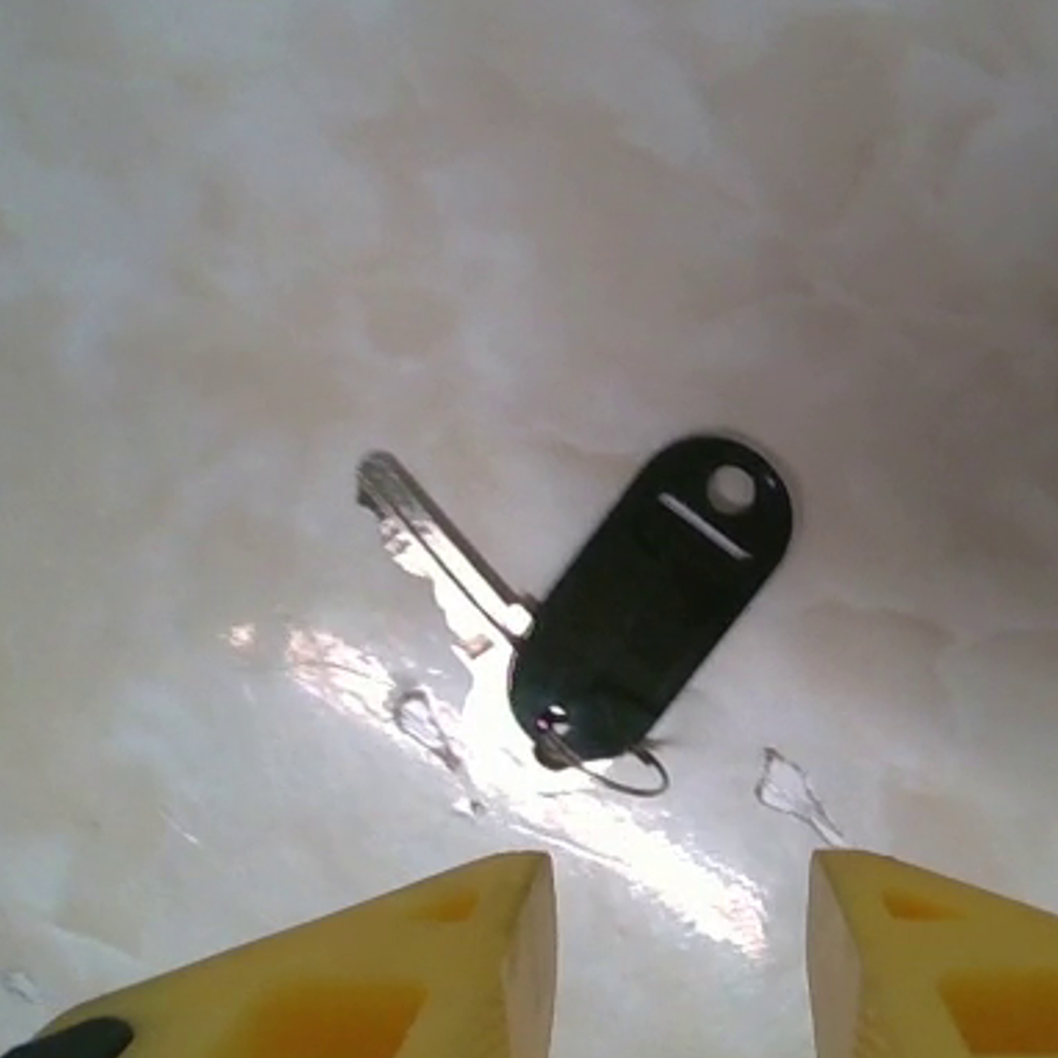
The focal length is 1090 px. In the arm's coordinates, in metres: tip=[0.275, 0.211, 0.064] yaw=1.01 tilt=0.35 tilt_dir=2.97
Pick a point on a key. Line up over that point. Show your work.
Key: pixel (652, 594)
Where the gripper would land: (735, 701)
Gap right in the image ≈ -0.010 m
Gap up in the image ≈ 0.015 m
Image right, in the arm's axes = (cos(yaw), sin(yaw)) = (cos(1.01), sin(1.01)) = (0.532, 0.847)
Image up, in the arm's axes = (-sin(yaw), cos(yaw)) = (-0.847, 0.532)
Move = gap right × image right + gap up × image up = -0.010 × (0.532, 0.847) + 0.015 × (-0.847, 0.532) = (-0.018, 0.000) m
New position = tip + move = (0.275, 0.211) + (-0.018, 0.000) = (0.257, 0.211) m
Length of the move = √((-0.018)² + 0.000²) = 0.018 m
Lined up to begin with (within 0.02 m)? 0.018 < 0.02, so yes
